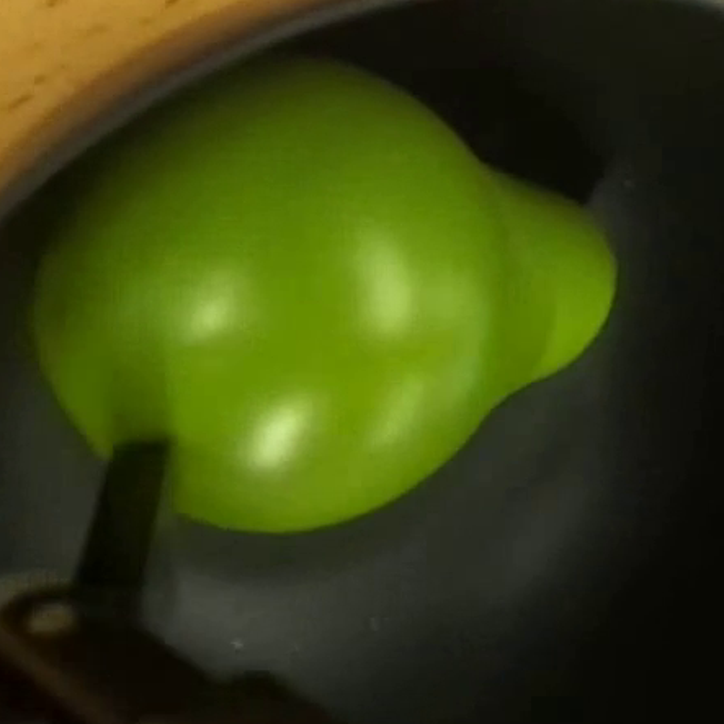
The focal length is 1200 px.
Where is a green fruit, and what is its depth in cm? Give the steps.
Pixel: (317, 286)
Opposite edges: (96, 449), (467, 151)
Size in the image = √((467 - 96)² + (449 - 151)²) = 476 px
Actual size ≈ 6.5 cm
Distance = focal length × actual size / size in the image = 1200 × 6.5 / 476 = 16.4 cm
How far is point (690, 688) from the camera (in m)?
0.230
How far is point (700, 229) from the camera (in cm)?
20.2
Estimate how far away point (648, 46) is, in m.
0.166
